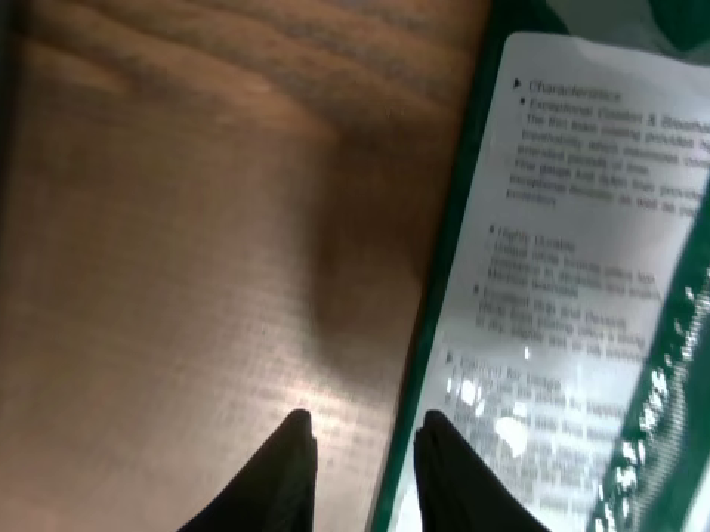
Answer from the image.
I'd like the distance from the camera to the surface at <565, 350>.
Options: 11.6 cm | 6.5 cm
11.6 cm

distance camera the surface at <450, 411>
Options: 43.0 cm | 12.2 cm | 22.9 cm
12.2 cm

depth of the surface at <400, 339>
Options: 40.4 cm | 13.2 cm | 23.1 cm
13.2 cm

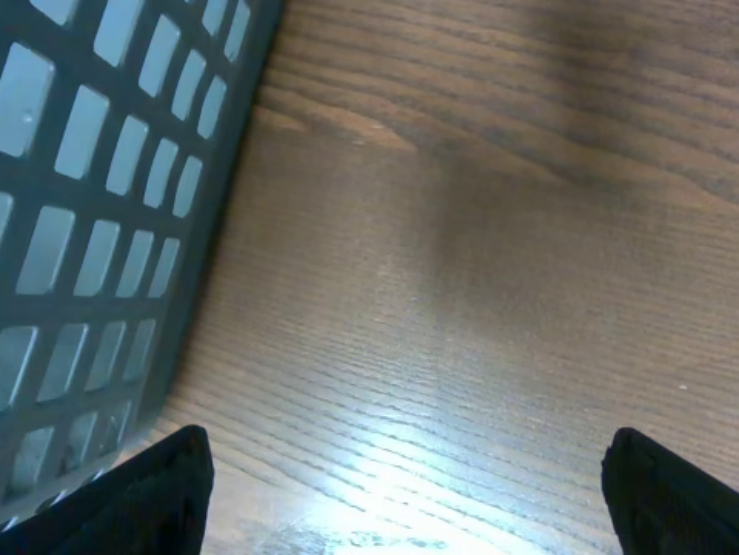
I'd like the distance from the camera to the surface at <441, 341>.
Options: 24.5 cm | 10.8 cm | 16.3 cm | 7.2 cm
24.5 cm

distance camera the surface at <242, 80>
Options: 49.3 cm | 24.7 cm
24.7 cm

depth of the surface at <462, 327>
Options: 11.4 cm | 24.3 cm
24.3 cm

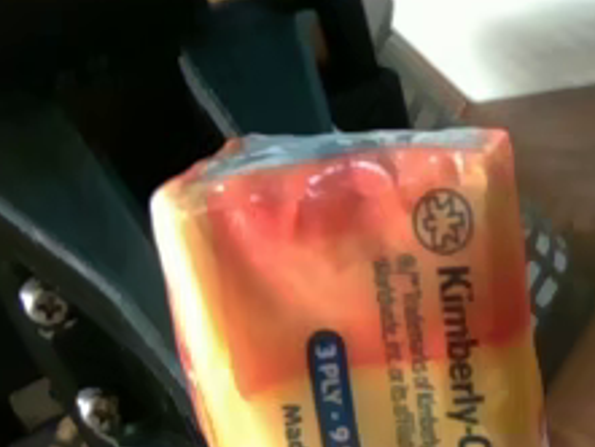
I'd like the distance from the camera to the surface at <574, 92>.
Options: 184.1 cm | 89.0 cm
89.0 cm

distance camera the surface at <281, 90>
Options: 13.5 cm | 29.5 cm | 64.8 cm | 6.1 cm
13.5 cm

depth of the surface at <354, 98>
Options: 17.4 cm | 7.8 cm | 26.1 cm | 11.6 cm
17.4 cm

